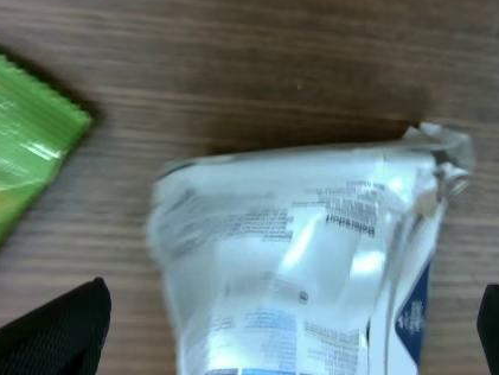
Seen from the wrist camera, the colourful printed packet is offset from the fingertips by 7.7 centimetres left.
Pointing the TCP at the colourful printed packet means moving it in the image up.
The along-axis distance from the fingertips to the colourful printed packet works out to 2.3 centimetres.
